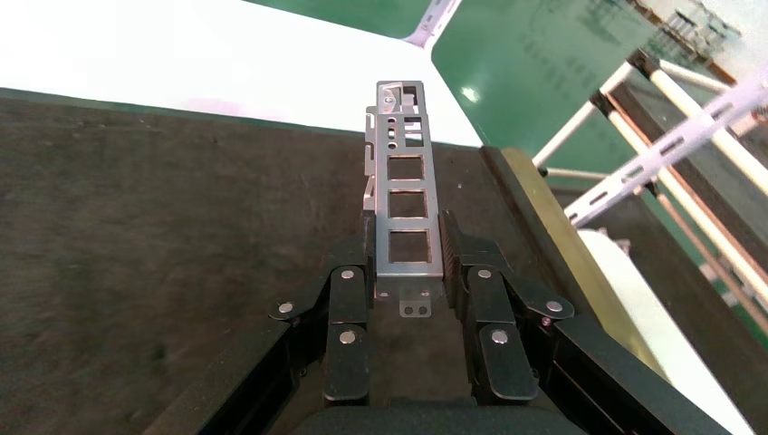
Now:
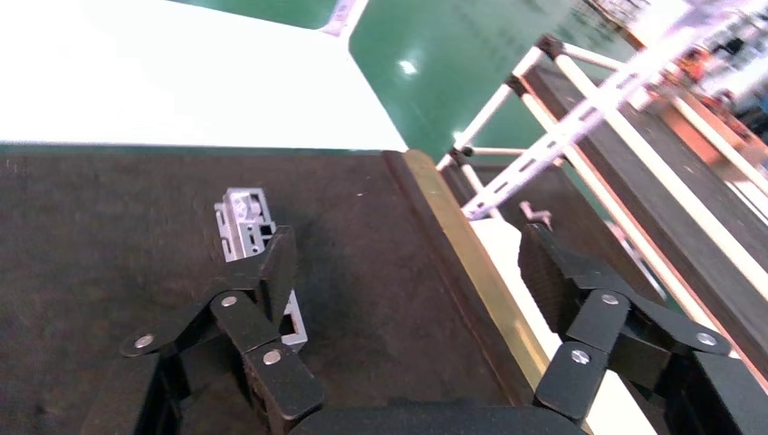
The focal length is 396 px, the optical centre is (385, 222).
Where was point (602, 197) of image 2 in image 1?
[702, 224]
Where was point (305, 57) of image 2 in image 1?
[393, 63]
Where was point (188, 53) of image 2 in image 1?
[288, 52]
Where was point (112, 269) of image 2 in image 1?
[227, 227]
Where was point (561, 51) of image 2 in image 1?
[658, 66]
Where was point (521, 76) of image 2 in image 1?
[608, 93]
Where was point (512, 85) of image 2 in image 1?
[597, 103]
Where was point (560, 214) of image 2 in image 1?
[640, 245]
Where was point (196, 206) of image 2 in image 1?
[303, 177]
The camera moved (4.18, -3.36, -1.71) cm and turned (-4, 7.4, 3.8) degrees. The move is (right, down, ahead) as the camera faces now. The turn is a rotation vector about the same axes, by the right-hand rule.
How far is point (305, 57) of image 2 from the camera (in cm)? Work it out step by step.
Match in image 1: (393, 63)
Lens distortion: small
With the camera's turn undone = (393, 63) rotated by (4, -7.4, -3.8) degrees = (329, 30)
Disparity in y = 30 - 57 = -27 px
Pixels from centre = 30 - 222 = -192 px
Depth = (focal length × move down - pixels from centre × move ahead) / disparity = (396 × (-3.36) - (-192) × (-1.71)) / (-27) = (-1330.56 - 328.32) / (-27) = -1658.88 / (-27) = 61.4 cm
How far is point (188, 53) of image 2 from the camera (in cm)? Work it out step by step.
Match in image 1: (288, 52)
Lens distortion: small
With the camera's turn undone = (288, 52) rotated by (4, -7.4, -3.8) degrees = (214, 19)
Disparity in y = 19 - 53 = -34 px
Pixels from centre = 19 - 222 = -203 px
Depth = (focal length × move down - pixels from centre × move ahead) / disparity = (396 × (-3.36) - (-203) × (-1.71)) / (-34) = (-1330.56 - 347.13) / (-34) = -1677.69 / (-34) = 49.3 cm
